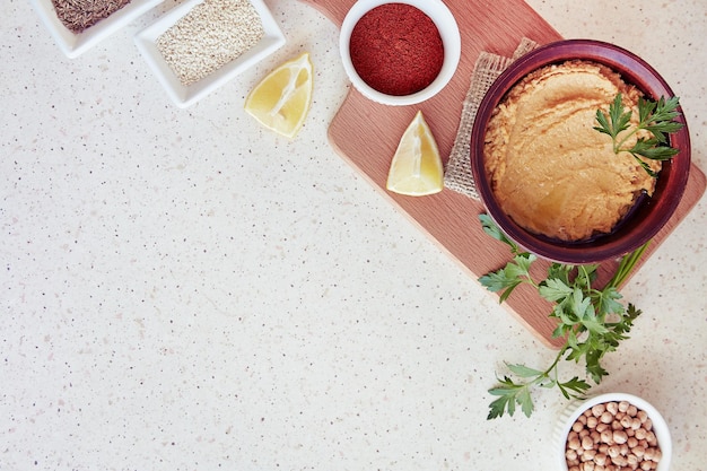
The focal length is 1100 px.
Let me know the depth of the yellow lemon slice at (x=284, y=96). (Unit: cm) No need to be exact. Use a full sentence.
Seen from the camera, the yellow lemon slice at (x=284, y=96) lies at a depth of 85 centimetres.
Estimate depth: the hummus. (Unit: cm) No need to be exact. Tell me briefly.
The scene depth at the hummus is 76 centimetres.
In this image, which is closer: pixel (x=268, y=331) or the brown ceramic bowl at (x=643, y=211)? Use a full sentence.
Out of pixel (x=268, y=331) and the brown ceramic bowl at (x=643, y=211), closest to the camera is the brown ceramic bowl at (x=643, y=211).
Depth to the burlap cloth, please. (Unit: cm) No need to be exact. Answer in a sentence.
The distance between the camera and the burlap cloth comes out to 82 centimetres.
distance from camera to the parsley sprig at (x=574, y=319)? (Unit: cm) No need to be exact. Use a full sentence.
Seen from the camera, the parsley sprig at (x=574, y=319) lies at a depth of 80 centimetres.
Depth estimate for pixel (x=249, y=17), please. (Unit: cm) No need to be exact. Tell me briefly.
The camera is separated from pixel (x=249, y=17) by 86 centimetres.
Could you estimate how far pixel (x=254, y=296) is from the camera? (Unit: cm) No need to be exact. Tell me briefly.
Pixel (x=254, y=296) sits 89 centimetres from the camera.
